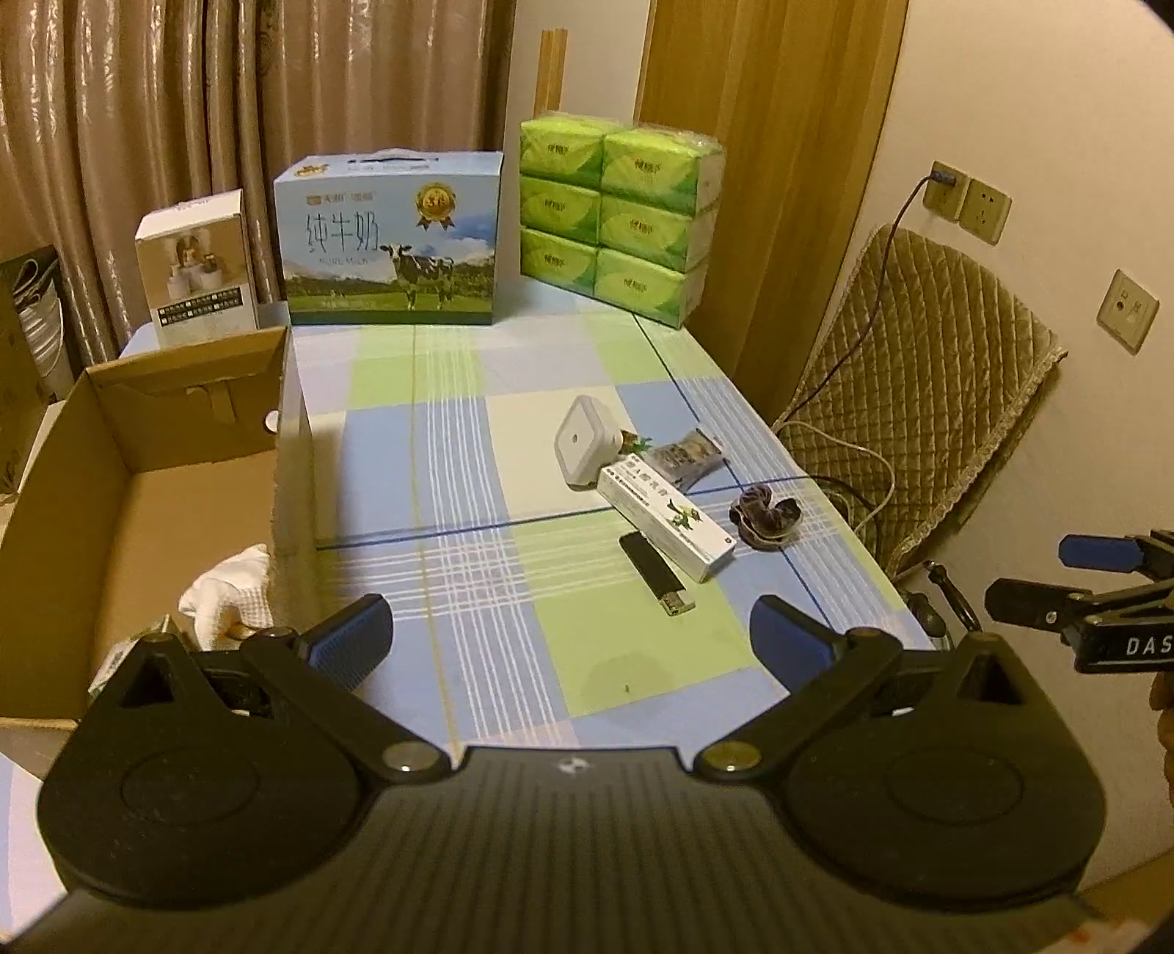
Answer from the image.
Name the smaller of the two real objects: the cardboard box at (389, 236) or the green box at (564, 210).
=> green box
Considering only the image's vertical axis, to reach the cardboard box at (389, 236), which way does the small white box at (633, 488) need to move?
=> up
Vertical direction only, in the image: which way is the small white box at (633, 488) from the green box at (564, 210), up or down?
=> down
